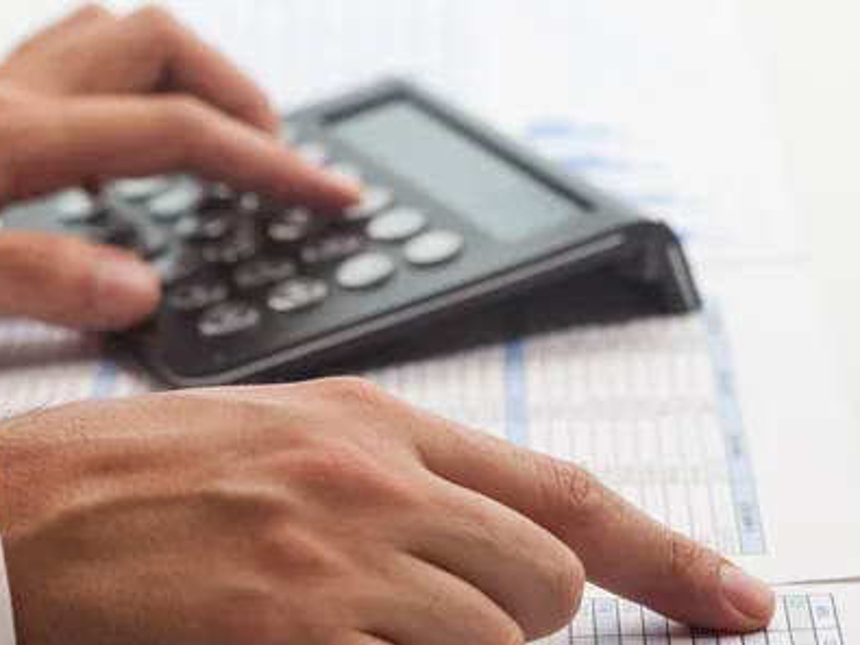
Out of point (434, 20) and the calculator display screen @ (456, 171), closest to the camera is the calculator display screen @ (456, 171).
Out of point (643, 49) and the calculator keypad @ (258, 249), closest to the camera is the calculator keypad @ (258, 249).
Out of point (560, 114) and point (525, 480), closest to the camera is point (525, 480).
